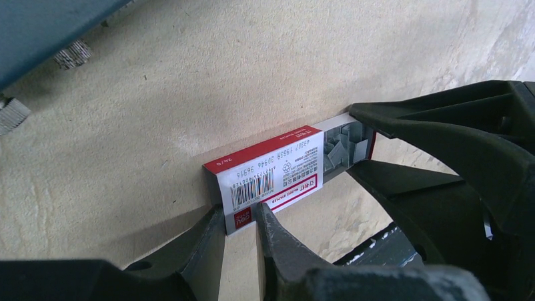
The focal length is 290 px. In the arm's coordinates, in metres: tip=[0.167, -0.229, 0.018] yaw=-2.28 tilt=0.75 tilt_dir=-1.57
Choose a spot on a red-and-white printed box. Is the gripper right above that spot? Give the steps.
Red-and-white printed box: at (270, 173)
Going straight down, the gripper lands at: (241, 208)
Gap right in the image ≈ 0.016 m
Gap up in the image ≈ 0.017 m
Image right, in the arm's axes = (cos(yaw), sin(yaw)) = (cos(-2.28), sin(-2.28)) = (-0.651, -0.759)
Image up, in the arm's axes = (-sin(yaw), cos(yaw)) = (0.759, -0.651)
Move = gap right · image right + gap up · image up = 0.016 · (-0.651, -0.759) + 0.017 · (0.759, -0.651) = (0.002, -0.023) m
Goal = tip + move = (0.167, -0.229) + (0.002, -0.023) = (0.169, -0.252) m
Length of the move = √(0.002² + (-0.023)²) = 0.023 m
Lined up (within 0.02 m)? 0.023 ≥ 0.02, so no
